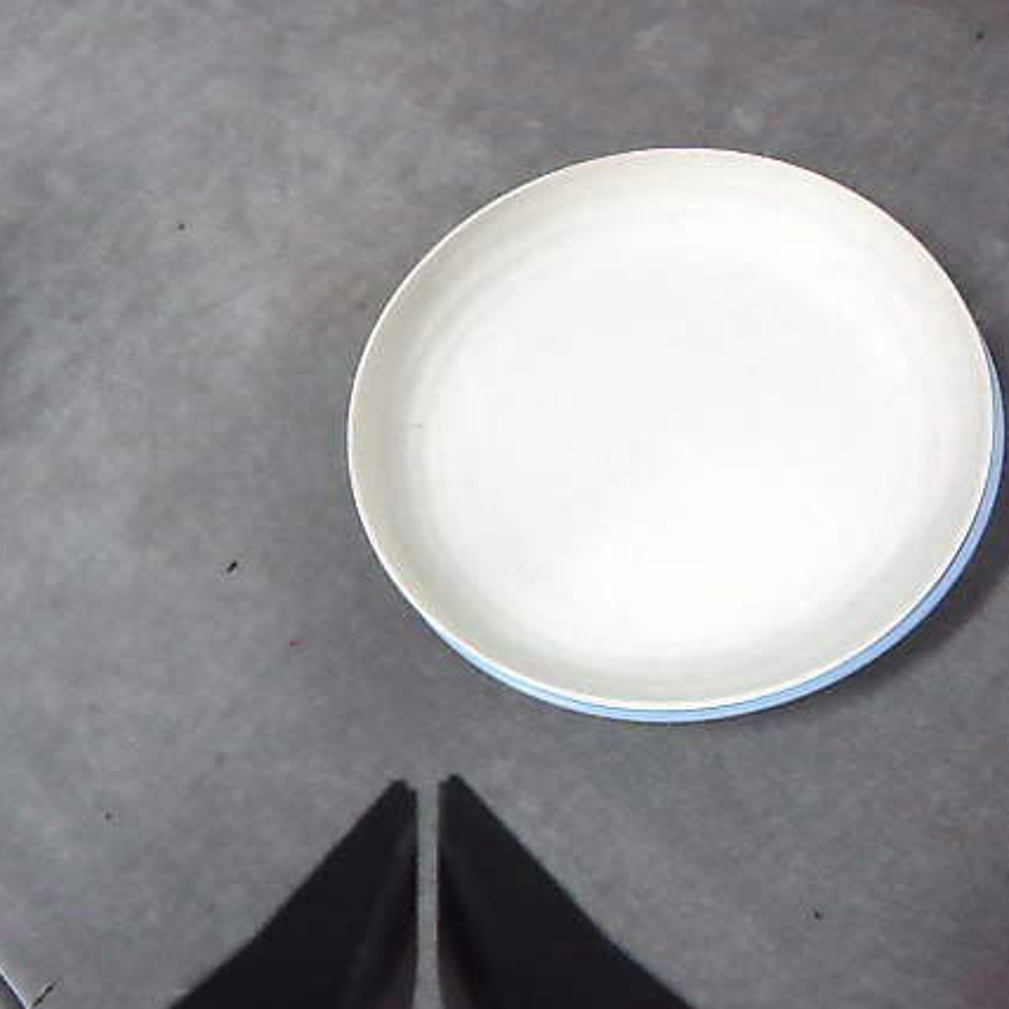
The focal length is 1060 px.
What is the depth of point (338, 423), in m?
0.417
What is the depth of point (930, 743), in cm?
30.9
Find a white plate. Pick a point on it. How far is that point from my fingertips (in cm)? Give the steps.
Where the fingertips would meet: at (430, 815), depth ≈ 12.3 cm
White plate: at (677, 399), depth ≈ 37.1 cm
Forward = object depth − fingertip depth = 37.1 − 12.3 = 24.8 cm
Right of the fingertips ≈ 8.8 cm
Down from the fingertips ≈ -8.6 cm
Total distance = √(forward² + right² + down²) = √(24.8² + 8.8² + (-8.6)²) = 27.7 cm
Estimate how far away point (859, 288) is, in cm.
35.9
